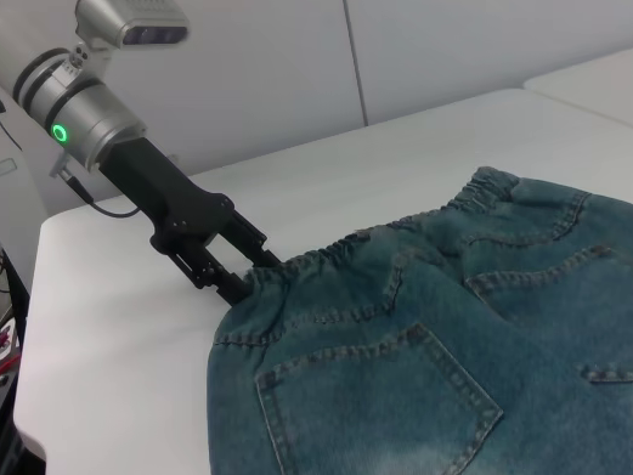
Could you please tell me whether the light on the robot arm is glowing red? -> No, the light on the robot arm is glowing green.
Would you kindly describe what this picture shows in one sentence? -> A robot arm with a black gripper is at the elastic waistband of a blue denim garment lying on a white table.
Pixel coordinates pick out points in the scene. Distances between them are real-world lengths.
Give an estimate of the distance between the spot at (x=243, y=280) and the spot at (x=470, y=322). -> 8.0 inches
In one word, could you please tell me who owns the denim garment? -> Unknown
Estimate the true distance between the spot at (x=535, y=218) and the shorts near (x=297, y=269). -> 7.6 inches
